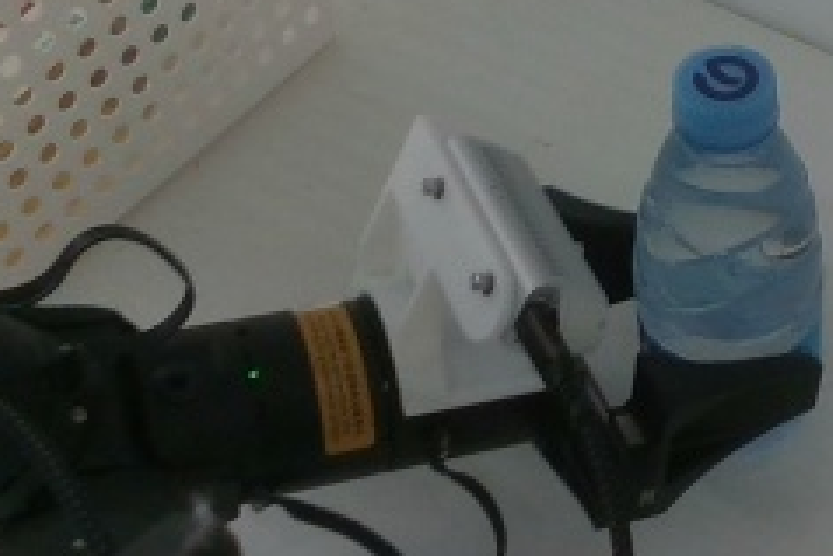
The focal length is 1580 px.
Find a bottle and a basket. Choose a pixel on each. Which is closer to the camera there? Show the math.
Bottle: pixel (729, 208), depth: about 48.1 cm
Basket: pixel (43, 103), depth: about 58.7 cm
Compare the depths: 48.1 < 58.7
Closer: bottle
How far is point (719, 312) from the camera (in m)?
0.502
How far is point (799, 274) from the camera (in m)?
0.506
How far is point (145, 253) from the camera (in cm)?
65.9
